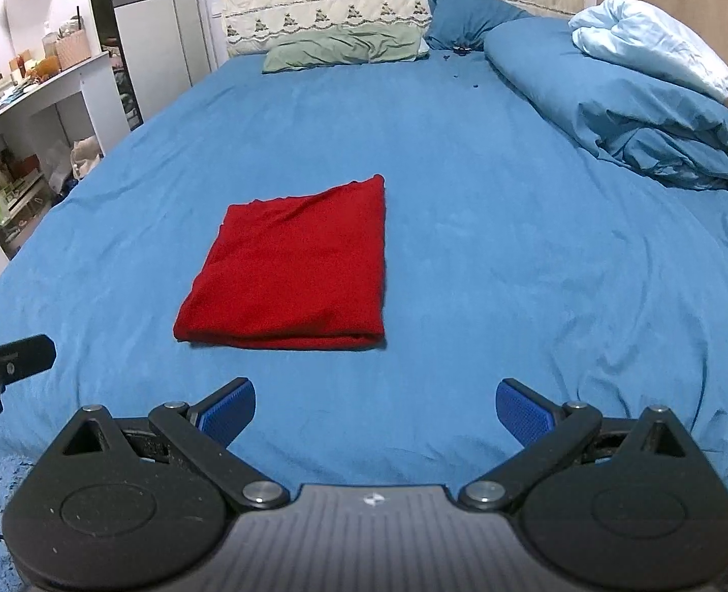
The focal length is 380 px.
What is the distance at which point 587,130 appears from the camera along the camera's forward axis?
611 mm

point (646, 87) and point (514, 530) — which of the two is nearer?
point (514, 530)

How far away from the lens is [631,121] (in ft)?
1.801

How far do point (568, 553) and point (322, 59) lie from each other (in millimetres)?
1469

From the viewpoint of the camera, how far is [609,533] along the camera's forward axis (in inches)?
1.60

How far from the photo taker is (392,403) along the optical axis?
0.312 metres

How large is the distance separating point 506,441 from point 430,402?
0.074 meters

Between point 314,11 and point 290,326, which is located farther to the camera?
point 314,11

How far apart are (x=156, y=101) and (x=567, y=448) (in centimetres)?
182.5

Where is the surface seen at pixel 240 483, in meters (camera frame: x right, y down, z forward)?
(-0.023, 0.034, 0.061)

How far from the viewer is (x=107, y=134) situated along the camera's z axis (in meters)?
1.000

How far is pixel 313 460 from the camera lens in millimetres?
276

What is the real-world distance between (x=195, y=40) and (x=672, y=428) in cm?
224.4

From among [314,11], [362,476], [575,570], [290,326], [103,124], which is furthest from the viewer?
[314,11]

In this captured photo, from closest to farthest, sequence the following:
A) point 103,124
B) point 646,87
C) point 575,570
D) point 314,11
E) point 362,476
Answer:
point 575,570
point 362,476
point 646,87
point 103,124
point 314,11

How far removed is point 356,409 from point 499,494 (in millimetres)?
263

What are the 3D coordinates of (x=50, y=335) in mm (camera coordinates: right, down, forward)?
(-482, 55, 428)

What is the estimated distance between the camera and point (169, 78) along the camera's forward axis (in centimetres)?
142.6

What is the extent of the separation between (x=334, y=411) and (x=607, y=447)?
257 mm

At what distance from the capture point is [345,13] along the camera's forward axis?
1.410m

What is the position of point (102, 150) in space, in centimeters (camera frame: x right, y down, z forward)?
(-86.0, -48.3, 95.8)

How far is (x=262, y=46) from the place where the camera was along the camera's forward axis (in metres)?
1.519
